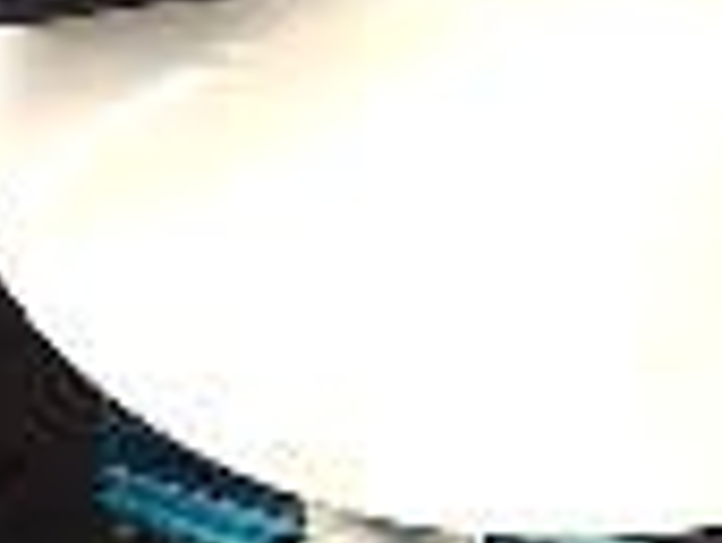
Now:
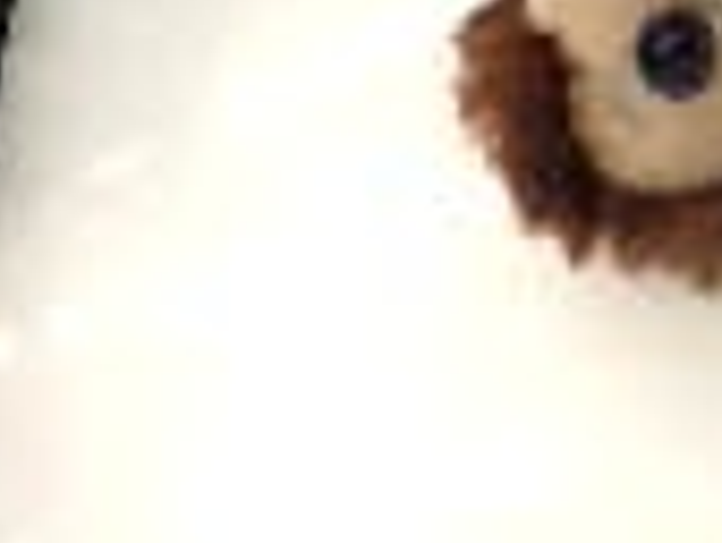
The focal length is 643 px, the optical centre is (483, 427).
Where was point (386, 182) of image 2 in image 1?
out of view
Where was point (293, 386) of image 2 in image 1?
[655, 63]
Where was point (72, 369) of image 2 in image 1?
[407, 101]
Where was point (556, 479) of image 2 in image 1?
out of view
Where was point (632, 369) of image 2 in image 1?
out of view
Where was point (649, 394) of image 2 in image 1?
out of view
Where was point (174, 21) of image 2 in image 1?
out of view
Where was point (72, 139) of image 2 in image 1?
out of view
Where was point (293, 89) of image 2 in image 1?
out of view
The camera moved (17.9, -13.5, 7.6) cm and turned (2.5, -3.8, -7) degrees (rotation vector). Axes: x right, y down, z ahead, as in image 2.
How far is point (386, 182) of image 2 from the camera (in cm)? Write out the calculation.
Same point in image 1: out of view, so can't triangulate
Depth by eye ~ 17.1 cm
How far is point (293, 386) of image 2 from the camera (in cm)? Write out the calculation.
Same point in image 1: (655, 63)
Lens distortion: too large to triangulate
Depth by eye ~ 19.8 cm
